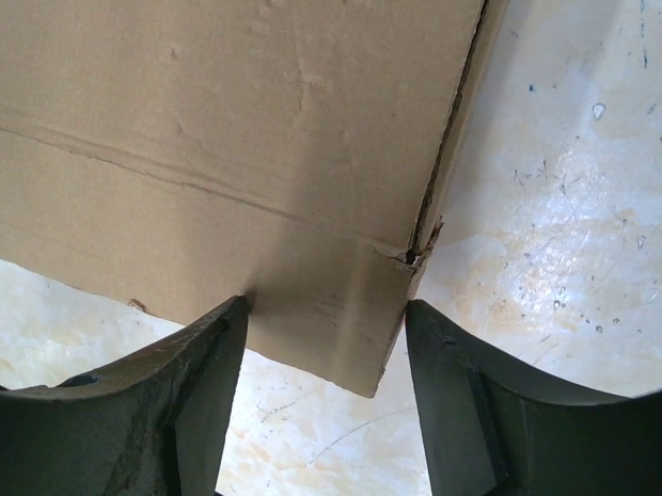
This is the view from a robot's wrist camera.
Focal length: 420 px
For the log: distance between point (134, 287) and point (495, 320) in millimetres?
Close to 160 mm.
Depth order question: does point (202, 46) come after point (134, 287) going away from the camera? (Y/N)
N
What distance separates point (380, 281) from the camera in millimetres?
The camera is 131 mm from point (380, 281).
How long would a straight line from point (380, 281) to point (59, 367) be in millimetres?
Around 300 mm, point to point.
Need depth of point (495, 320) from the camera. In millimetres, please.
198 mm from the camera.
